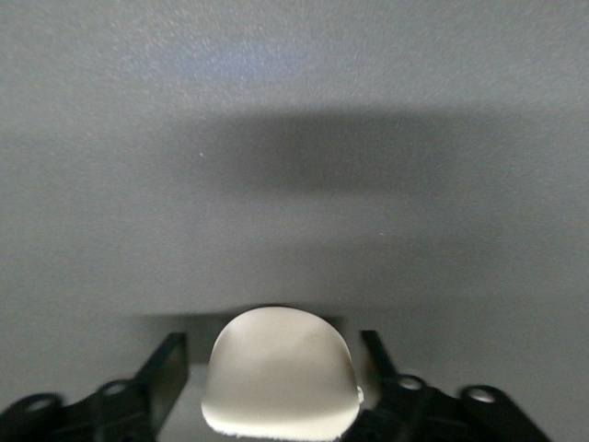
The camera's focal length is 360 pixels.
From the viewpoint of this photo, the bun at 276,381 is 13.1 cm away.
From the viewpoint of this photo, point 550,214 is 14.1 cm away.
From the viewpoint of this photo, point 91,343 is 16.0 cm away.
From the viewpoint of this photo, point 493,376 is 16.8 cm away.
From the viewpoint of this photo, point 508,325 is 15.8 cm away.
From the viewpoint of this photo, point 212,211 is 13.9 cm away.
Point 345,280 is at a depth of 15.0 cm.
